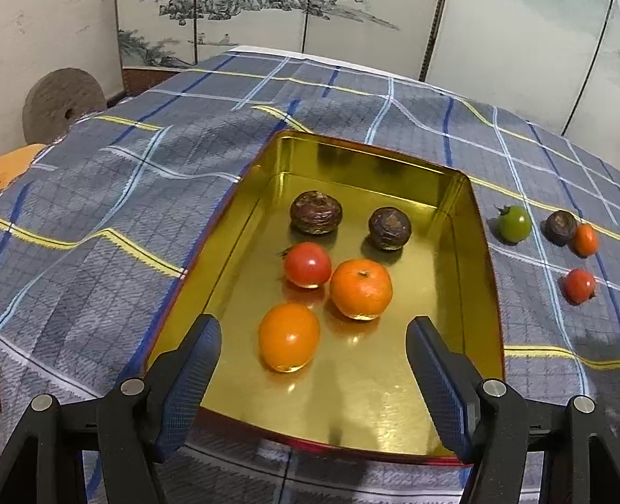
Operator: Which one's further back, the surface at <414, 307> or the surface at <273, 494>?
Robot: The surface at <414, 307> is deeper.
Operator: Find the distance between the surface at <182, 36> and the camera. Use inches. Round it.
Robot: 46 inches, roughly.
Operator: Tell me how far into the scene the surface at <519, 97> sits, measured from the camera. Use inches. Round it.
Robot: 30 inches or so.
Operator: I want to know how far the surface at <519, 128> is from the surface at <414, 307>. Use inches. Round it.
Robot: Approximately 20 inches.
Operator: distance from camera to the surface at <287, 450> in inches? Round it.
Robot: The depth is 6 inches.
Operator: How far is the surface at <217, 25> from where the picture was taken in inches? Round it.
Robot: That's 43 inches.
Operator: Kindly provide the distance between the surface at <287, 450> and the surface at <182, 36>. Use inches. Round it.
Robot: Somewhere around 61 inches.
